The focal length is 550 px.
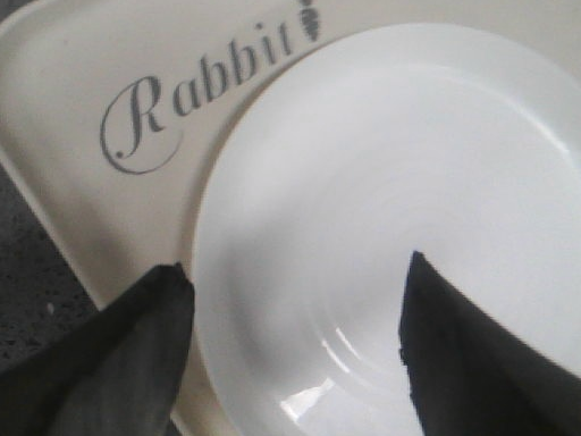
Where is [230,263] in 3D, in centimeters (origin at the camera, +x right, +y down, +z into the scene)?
(-2.1, 1.6, 19.9)

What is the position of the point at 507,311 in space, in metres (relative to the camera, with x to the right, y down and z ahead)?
(0.086, 0.037, 0.223)

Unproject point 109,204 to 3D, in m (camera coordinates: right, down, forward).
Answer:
(-0.064, -0.005, 0.198)

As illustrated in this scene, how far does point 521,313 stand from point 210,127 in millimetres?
143

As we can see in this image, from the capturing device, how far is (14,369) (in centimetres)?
8.0

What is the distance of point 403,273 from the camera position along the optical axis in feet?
0.708

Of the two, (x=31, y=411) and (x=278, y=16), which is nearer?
(x=31, y=411)

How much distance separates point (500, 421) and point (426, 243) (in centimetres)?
14.2

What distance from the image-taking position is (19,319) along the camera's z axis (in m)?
0.190

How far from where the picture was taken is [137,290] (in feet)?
0.348

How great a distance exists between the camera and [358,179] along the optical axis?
0.216 metres

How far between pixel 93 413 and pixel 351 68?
0.162 metres

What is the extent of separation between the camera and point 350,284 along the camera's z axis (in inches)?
8.30

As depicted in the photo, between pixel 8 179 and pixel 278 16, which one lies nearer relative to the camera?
pixel 8 179

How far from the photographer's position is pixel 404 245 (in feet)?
0.713

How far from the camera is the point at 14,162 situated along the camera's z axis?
0.613 ft

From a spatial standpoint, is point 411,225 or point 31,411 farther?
point 411,225

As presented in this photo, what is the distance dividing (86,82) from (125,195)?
0.044m

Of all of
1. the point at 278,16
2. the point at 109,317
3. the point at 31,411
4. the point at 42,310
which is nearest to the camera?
the point at 31,411

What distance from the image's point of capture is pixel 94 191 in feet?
0.648

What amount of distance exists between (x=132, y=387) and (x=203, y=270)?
9.3cm

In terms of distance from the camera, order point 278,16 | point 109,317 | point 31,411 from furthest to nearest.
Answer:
point 278,16
point 109,317
point 31,411

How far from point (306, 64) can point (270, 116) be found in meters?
0.023
